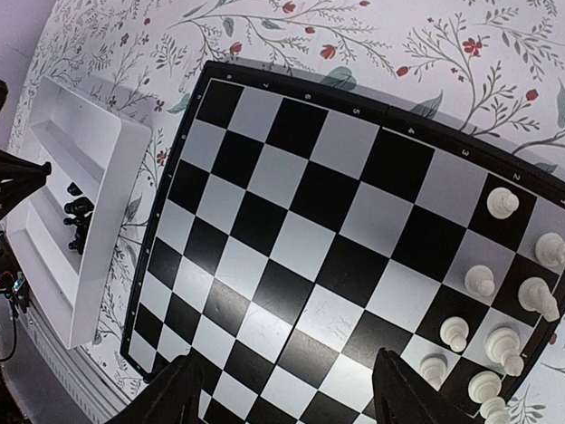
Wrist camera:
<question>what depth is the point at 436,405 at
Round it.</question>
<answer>0.06 metres</answer>
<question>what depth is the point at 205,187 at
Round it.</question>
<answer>0.21 metres</answer>
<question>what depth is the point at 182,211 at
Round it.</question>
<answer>0.22 metres</answer>
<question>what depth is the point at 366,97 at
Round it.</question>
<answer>0.16 metres</answer>
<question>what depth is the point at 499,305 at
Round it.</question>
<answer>0.13 metres</answer>
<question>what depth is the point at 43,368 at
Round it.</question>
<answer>0.39 metres</answer>
